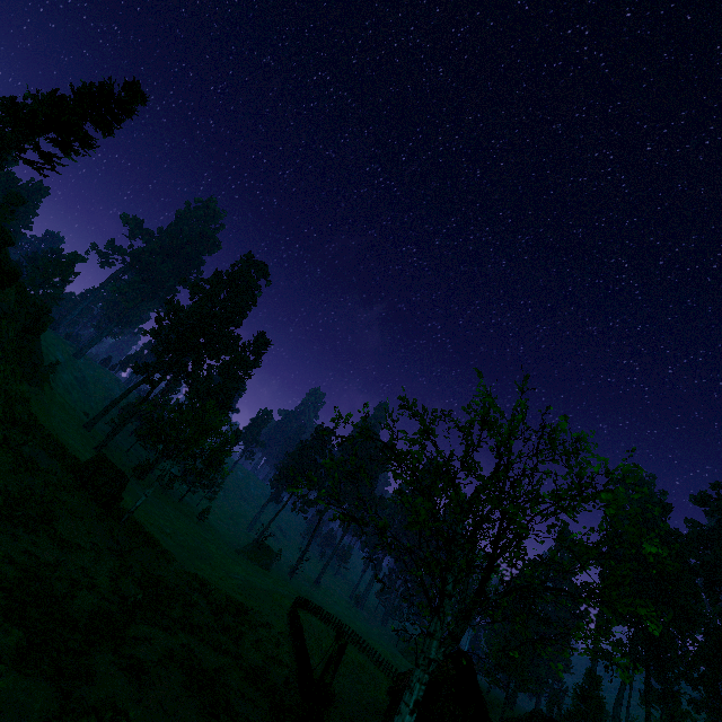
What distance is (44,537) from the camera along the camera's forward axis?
17.2 meters

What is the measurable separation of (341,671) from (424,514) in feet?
133

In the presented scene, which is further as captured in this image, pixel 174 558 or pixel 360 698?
pixel 360 698

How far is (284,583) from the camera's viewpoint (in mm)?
61375

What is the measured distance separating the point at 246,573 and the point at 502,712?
152 ft

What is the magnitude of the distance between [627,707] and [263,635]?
74059 mm

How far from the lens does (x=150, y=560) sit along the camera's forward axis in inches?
963

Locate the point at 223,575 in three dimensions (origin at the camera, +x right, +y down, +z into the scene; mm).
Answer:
(-14725, 23087, 38781)

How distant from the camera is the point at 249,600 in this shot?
34.2m

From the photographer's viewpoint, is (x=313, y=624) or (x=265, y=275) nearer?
(x=313, y=624)

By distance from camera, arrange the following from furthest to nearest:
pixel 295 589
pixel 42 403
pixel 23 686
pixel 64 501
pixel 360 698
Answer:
pixel 295 589, pixel 360 698, pixel 42 403, pixel 64 501, pixel 23 686

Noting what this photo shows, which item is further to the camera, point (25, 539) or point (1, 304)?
point (1, 304)

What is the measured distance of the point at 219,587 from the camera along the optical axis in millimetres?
33188

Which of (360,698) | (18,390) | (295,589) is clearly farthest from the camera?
(295,589)

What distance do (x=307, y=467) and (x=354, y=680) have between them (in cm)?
4334

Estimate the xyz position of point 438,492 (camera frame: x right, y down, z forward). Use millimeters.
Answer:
(2888, 4912, 13492)

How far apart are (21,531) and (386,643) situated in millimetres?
70991

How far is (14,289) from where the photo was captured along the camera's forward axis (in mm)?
27438

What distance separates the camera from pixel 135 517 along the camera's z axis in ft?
108

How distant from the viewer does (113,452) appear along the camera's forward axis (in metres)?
60.2

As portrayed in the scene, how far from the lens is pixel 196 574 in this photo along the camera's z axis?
31.2 metres

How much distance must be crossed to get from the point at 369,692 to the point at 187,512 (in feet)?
137

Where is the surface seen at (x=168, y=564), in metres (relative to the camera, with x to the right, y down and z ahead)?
(-13.96, 14.78, 26.20)
